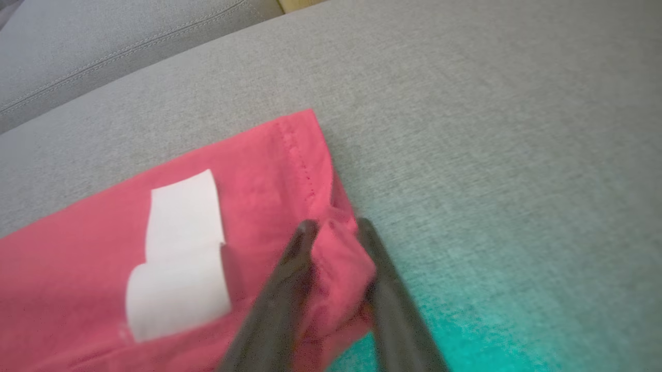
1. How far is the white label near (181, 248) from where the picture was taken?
Depth: 9.5 centimetres.
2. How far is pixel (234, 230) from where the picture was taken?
Depth: 9.7 centimetres.
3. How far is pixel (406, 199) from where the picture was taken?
Depth: 10.3 centimetres.
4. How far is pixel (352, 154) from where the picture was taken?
Depth: 11.7 centimetres.
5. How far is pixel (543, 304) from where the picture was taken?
Depth: 7.9 centimetres.
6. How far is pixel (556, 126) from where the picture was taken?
Depth: 11.0 centimetres.
